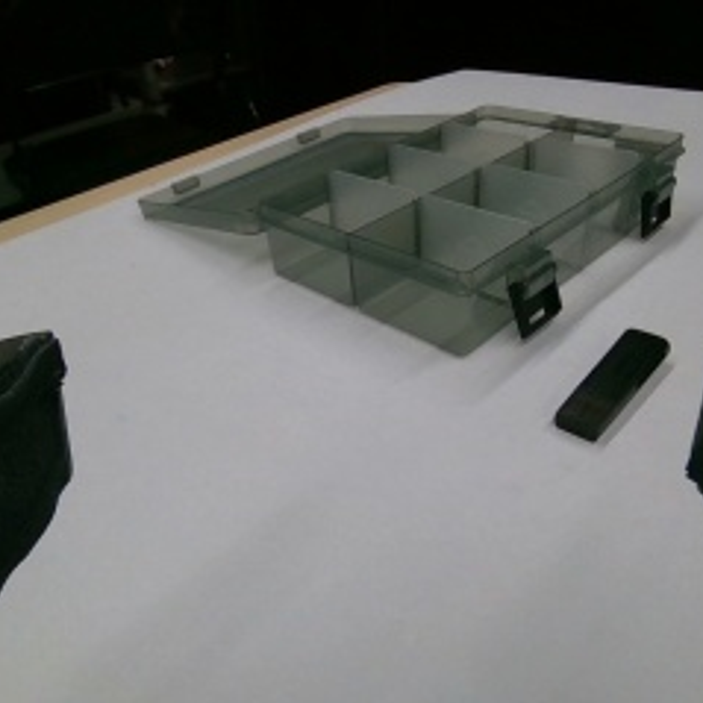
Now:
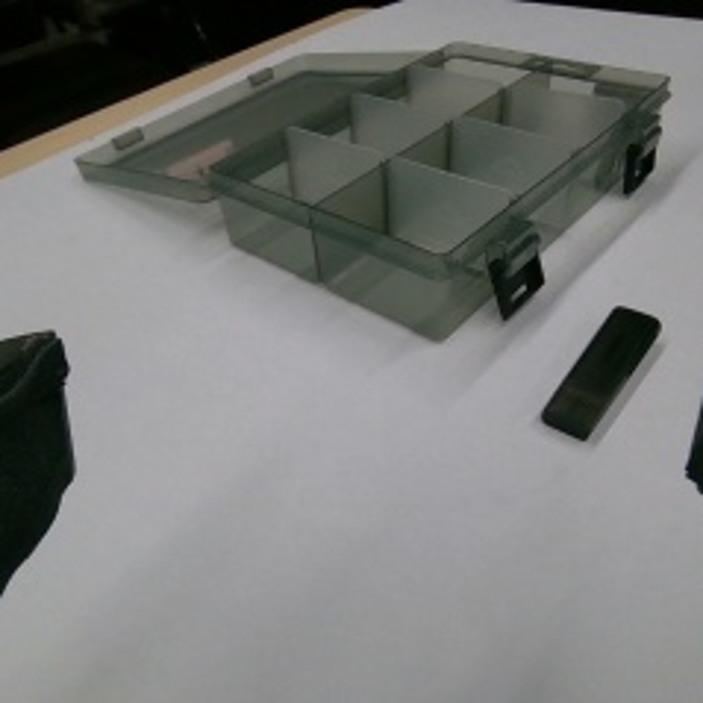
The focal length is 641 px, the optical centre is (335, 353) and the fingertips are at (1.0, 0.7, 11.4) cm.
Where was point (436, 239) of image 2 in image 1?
[461, 260]
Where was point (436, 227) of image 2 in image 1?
[462, 255]
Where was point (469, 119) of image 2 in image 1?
[496, 166]
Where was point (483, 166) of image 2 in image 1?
[508, 207]
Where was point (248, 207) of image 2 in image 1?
[292, 236]
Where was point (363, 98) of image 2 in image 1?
[400, 149]
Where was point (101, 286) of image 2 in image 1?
[154, 306]
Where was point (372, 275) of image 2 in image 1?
[405, 299]
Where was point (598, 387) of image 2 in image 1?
[608, 395]
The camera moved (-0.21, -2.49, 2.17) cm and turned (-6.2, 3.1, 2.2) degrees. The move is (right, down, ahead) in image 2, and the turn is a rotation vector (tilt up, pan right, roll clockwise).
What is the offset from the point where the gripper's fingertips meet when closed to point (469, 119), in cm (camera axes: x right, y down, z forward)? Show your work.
In image 1: (496, 166)
Lens distortion: small
Without the rotation = (496, 166) rotated by (6.2, -3.1, -2.2) degrees = (456, 85)
Shift in y = 85 - 119 = -34 px
Pixels from centre = 85 - 353 = -268 px
Depth = (focal length · move down - pixels from centre · move ahead) / shift = (641 · (-2.49) - (-268) · 2.17) / (-34) = (-1596.09 - (-581.56)) / (-34) = -1014.53 / (-34) = 29.8 cm
Right of the camera = (x - centre x) · depth / focal length = (469 - 335) · 29.8 / 641 = 6.2 cm
Down from the camera = (y - centre y) · depth / focal length = (119 - 353) · 29.8 / 641 = -10.9 cm
From the fingertips = (right, down, depth) - fingertips = (6.2, -10.9, 29.8) - (1.0, 0.7, 11.4) = (5.2, -11.6, 18.4) cm
Would closing now pinch that exact spot? no
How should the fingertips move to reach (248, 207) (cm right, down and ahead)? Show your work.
In image 1: (292, 236)
Lens distortion: small
Without the rotation = (292, 236) rotated by (6.2, -3.1, -2.2) degrees = (249, 164)
Shift in y = 164 - 207 = -43 px
Pixels from centre = 164 - 353 = -189 px
Depth = (focal length · move down - pixels from centre · move ahead) / shift = (641 · (-2.49) - (-189) · 2.17) / (-43) = (-1596.09 - (-410.13)) / (-43) = -1185.96 / (-43) = 27.6 cm
Right of the camera = (x - centre x) · depth / focal length = (248 - 335) · 27.6 / 641 = -3.7 cm
Down from the camera = (y - centre y) · depth / focal length = (207 - 353) · 27.6 / 641 = -6.3 cm
From the fingertips = (right, down, depth) - fingertips = (-3.7, -6.3, 27.6) - (1.0, 0.7, 11.4) = (-4.7, -7.0, 16.2) cm
Would closing now pinch that exact spot? no
